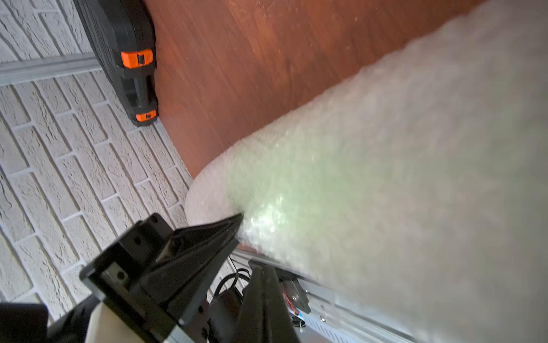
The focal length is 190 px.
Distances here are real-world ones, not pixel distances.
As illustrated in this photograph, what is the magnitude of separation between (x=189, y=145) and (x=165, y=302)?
0.37 m

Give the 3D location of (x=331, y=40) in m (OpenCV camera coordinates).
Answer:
(0.044, -0.081, 0.129)

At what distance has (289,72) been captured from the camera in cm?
16.4

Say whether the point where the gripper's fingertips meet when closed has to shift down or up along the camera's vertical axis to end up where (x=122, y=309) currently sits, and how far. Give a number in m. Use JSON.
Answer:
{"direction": "down", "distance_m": 0.036}

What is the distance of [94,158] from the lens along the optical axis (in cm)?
58.7

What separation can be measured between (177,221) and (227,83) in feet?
1.76

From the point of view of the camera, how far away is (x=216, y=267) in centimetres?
14.5

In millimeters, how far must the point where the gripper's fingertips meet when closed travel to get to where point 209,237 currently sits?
84

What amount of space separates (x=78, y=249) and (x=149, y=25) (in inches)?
22.14

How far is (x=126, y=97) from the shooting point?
49.4 cm

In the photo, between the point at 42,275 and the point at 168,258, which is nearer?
the point at 168,258

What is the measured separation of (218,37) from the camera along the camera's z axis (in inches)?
8.61

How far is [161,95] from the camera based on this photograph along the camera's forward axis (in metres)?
0.47

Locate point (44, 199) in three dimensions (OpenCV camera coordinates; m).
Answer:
(-0.595, 0.076, 0.515)

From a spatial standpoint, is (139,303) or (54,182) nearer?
(139,303)

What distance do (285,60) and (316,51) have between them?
0.102 ft

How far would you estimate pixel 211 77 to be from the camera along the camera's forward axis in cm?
26.5

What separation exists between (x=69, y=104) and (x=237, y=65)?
0.70 m

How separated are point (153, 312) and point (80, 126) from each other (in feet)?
2.33

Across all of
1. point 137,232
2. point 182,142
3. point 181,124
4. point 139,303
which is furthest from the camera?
point 182,142

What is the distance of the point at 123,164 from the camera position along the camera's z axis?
24.30 inches

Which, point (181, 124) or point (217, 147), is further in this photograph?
point (181, 124)

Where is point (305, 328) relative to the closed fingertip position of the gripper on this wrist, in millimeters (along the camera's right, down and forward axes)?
(77, 238, 277)

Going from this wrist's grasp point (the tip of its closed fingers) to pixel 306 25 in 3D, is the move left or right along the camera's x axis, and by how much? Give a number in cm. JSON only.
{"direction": "right", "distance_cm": 2.9}

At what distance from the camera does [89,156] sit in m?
0.58

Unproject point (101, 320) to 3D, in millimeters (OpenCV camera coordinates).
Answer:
(-99, 85, 115)

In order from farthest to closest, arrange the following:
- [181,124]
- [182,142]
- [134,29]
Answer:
[182,142], [181,124], [134,29]
